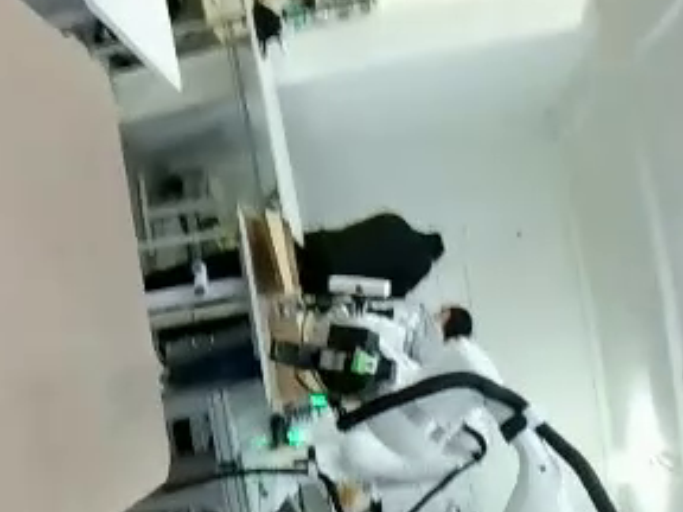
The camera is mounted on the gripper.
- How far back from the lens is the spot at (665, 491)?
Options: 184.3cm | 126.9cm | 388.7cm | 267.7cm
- 388.7cm
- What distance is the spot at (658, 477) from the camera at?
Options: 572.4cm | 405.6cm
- 405.6cm
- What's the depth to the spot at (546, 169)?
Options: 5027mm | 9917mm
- 5027mm
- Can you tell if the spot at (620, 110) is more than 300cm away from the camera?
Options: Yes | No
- Yes
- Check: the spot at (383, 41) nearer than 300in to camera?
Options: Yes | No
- Yes
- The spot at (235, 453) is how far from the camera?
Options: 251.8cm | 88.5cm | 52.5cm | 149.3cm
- 251.8cm
